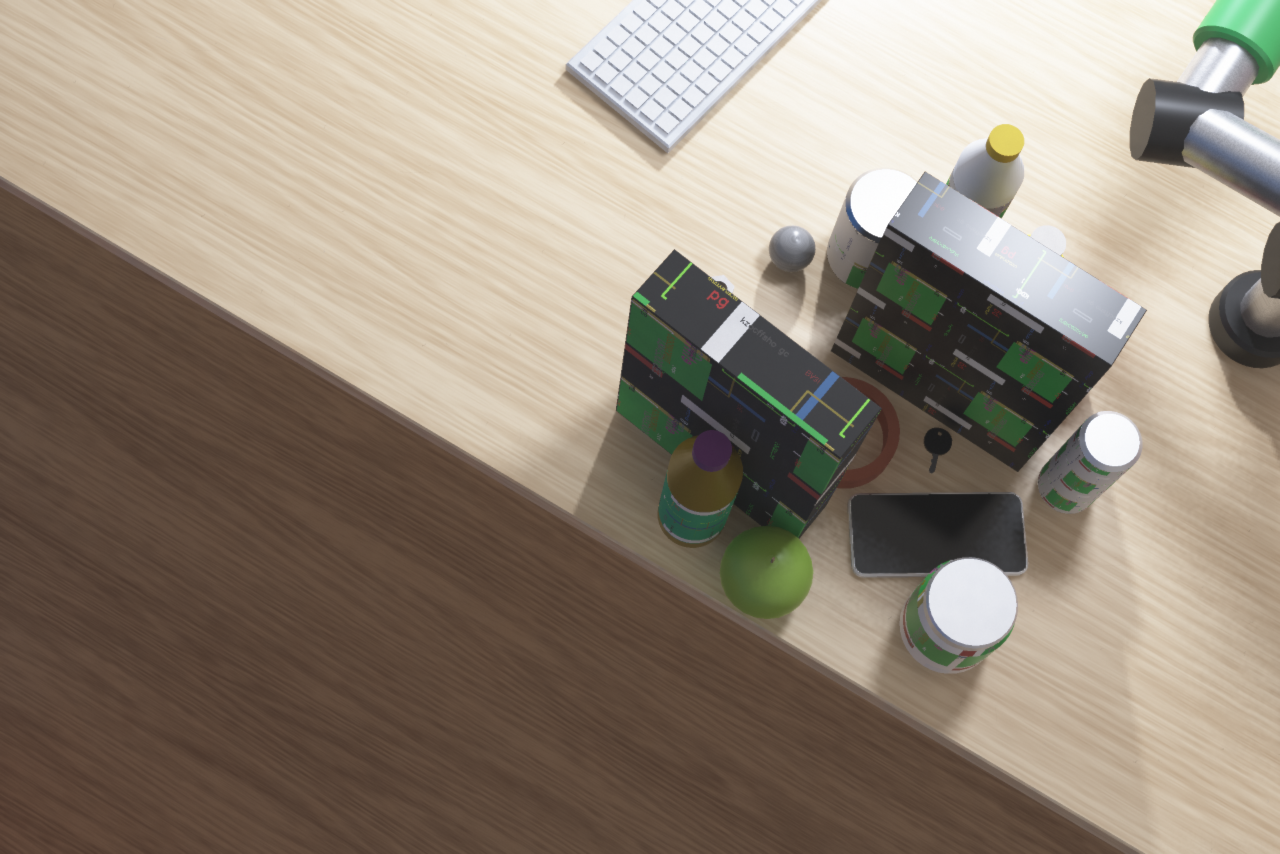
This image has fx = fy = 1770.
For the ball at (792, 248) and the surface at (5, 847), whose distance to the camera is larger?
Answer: surface at (5, 847)
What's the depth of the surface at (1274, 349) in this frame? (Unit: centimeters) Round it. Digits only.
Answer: 159
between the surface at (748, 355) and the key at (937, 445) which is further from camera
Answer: key at (937, 445)
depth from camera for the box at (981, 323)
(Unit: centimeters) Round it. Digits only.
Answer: 139
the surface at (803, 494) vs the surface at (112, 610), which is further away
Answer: surface at (112, 610)
